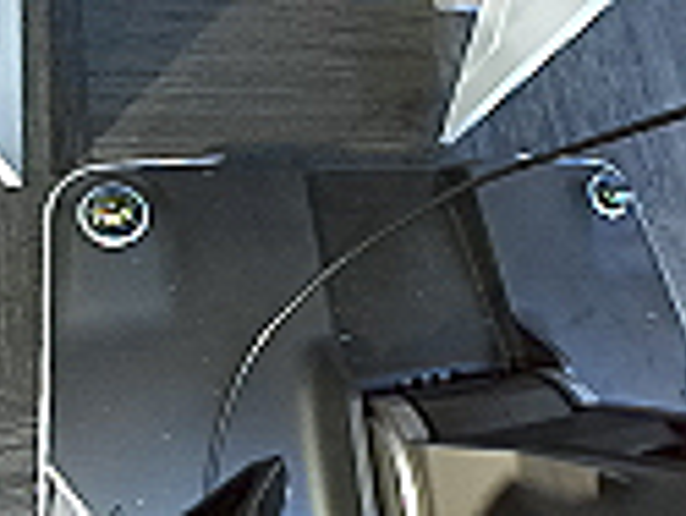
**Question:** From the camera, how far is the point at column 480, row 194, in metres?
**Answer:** 0.555 metres

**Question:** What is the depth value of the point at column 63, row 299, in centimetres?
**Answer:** 38.8 centimetres

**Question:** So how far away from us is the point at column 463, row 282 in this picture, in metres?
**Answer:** 0.542 metres

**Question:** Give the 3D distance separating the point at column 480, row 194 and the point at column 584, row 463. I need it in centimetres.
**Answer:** 37.7 centimetres

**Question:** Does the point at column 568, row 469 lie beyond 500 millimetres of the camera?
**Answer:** no

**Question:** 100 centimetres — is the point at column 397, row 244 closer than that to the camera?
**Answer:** yes

